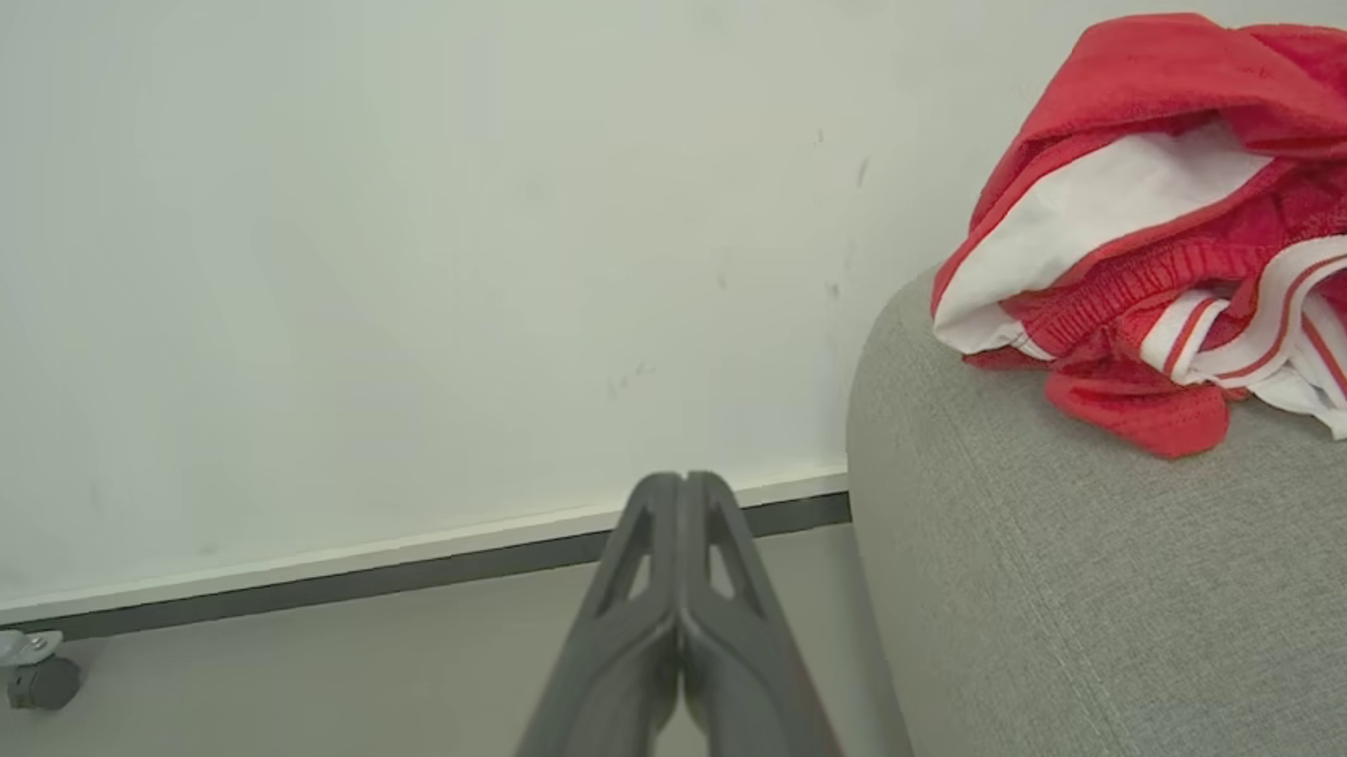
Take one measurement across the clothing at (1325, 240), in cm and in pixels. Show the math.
Real size: about 14.2 cm
Endpoints: (1314, 414), (1339, 30)
Size in pixels = sqrt((1339 - 1314)^2 + (414 - 30)^2) = 385 px
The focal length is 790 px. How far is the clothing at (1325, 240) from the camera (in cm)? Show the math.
Distance from the camera = focal length * real size / size in pixels = 790 * 14.2 / 385 = 29.1 cm
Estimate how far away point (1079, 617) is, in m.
0.27
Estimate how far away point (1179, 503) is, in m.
0.28
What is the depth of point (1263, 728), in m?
0.21
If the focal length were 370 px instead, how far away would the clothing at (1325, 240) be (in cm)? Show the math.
Distance from the camera = focal length * real size / size in pixels = 370 * 14.2 / 385 = 13.6 cm
